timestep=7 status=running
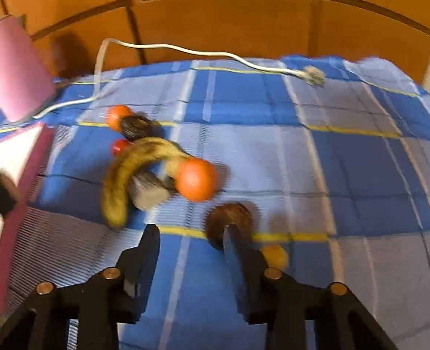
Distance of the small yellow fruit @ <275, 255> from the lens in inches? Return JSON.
{"answer_in": 6.3}
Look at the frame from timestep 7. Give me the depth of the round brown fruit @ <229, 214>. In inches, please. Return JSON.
{"answer_in": 7.2}
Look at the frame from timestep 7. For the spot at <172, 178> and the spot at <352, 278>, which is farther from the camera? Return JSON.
{"answer": "spot at <172, 178>"}
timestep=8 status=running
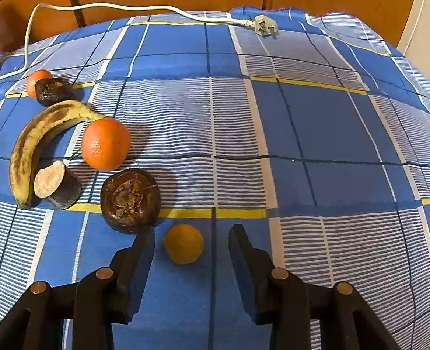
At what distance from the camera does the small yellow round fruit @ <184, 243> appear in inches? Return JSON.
{"answer_in": 5.0}
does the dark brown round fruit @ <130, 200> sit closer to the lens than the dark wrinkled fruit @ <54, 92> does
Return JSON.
{"answer": true}
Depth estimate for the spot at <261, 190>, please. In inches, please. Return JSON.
{"answer_in": 6.5}
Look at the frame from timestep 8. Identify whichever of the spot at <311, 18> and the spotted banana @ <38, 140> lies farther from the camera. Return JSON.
{"answer": "spot at <311, 18>"}
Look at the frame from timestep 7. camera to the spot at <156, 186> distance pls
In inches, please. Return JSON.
{"answer_in": 7.9}
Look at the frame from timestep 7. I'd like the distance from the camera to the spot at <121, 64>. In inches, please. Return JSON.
{"answer_in": 18.3}
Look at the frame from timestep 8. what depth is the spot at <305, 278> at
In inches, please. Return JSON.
{"answer_in": 5.1}
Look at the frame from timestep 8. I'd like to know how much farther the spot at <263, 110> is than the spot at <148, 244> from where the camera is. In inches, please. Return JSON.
{"answer_in": 4.2}
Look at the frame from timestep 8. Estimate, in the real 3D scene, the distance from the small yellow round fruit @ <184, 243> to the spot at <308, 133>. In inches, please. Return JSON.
{"answer_in": 5.9}
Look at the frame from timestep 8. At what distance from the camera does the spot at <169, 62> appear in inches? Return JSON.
{"answer_in": 9.7}
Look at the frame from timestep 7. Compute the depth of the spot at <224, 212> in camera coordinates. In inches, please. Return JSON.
{"answer_in": 7.3}
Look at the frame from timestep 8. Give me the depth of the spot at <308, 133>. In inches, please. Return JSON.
{"answer_in": 7.8}
